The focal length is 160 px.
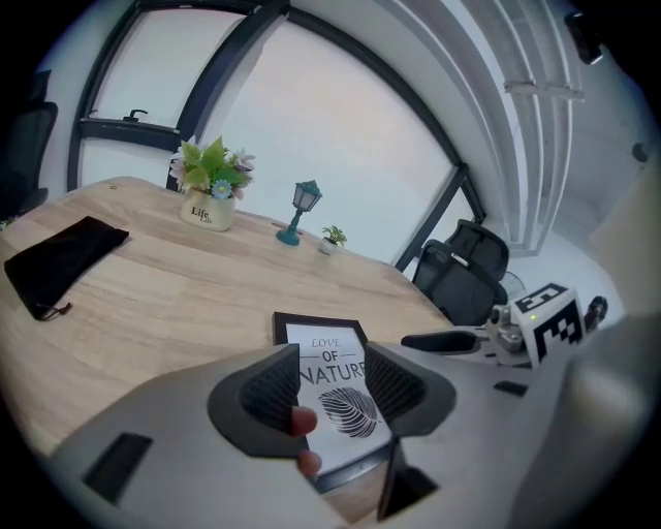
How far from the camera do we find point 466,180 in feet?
3.376

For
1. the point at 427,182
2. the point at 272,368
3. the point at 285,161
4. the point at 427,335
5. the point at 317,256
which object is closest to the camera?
the point at 272,368

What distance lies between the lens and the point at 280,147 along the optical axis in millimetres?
638

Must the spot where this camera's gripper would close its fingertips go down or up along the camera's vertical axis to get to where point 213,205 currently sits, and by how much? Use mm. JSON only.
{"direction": "up", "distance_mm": 178}

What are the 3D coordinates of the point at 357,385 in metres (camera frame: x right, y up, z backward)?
(0.031, -0.151, -0.164)

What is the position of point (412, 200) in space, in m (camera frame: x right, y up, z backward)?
(0.605, 0.492, -1.060)

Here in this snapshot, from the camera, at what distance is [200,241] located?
243mm

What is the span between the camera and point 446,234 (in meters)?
1.374

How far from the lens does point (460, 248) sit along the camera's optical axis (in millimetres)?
575

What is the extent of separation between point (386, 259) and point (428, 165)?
0.824 m

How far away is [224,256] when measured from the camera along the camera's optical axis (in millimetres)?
249

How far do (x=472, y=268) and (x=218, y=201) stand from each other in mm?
868

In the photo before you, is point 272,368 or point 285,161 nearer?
point 272,368

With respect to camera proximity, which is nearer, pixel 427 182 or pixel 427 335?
pixel 427 335

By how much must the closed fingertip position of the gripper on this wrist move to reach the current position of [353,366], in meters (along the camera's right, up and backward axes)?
(0.020, -0.084, -0.078)

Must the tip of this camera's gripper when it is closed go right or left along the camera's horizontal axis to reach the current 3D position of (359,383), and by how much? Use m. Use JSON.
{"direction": "right", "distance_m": 0.026}

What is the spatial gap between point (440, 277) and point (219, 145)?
0.915 meters

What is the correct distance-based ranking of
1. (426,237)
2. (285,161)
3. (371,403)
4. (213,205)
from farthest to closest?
(426,237)
(285,161)
(213,205)
(371,403)

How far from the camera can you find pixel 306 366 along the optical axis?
158 mm

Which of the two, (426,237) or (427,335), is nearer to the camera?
(427,335)

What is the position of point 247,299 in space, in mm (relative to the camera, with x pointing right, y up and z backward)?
(-124, -49, -204)

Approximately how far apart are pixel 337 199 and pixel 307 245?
1.716ft

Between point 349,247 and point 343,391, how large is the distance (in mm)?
997

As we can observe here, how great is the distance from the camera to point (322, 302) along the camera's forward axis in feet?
0.945

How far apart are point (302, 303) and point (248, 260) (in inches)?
5.28

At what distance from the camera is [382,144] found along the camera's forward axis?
77.5 centimetres

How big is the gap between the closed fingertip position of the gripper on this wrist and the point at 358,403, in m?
0.115
